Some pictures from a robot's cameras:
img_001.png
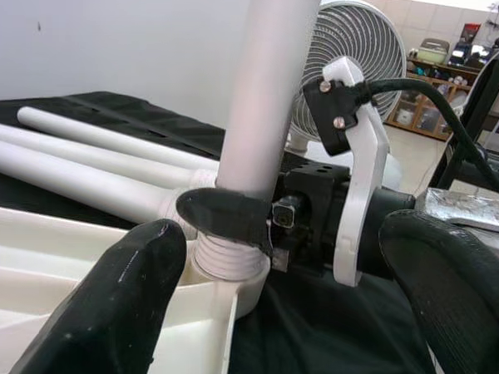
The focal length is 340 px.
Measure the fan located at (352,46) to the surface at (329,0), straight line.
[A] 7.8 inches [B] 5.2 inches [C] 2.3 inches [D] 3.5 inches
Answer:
D
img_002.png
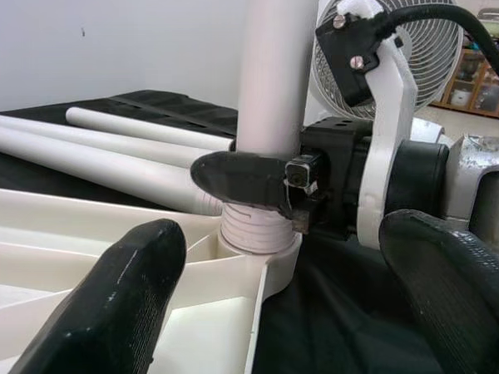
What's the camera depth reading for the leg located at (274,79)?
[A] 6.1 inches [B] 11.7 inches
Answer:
A
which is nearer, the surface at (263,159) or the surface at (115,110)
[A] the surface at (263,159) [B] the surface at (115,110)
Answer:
A
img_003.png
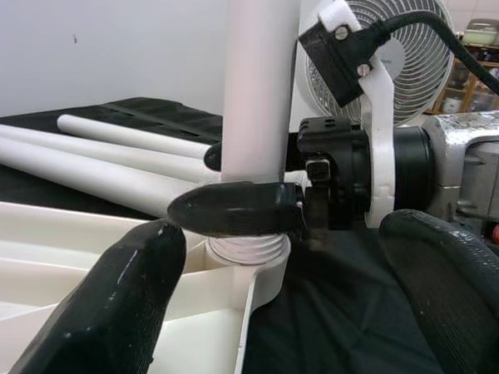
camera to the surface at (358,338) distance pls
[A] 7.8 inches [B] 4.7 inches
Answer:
A
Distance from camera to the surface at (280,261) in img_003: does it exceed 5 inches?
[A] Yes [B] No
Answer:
A
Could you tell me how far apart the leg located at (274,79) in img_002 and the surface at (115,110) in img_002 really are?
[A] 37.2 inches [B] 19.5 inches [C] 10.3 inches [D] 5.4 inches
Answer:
B
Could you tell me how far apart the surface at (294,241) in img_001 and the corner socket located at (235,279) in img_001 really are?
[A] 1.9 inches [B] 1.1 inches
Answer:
A
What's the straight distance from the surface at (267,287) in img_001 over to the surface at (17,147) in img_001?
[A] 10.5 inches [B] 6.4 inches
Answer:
A
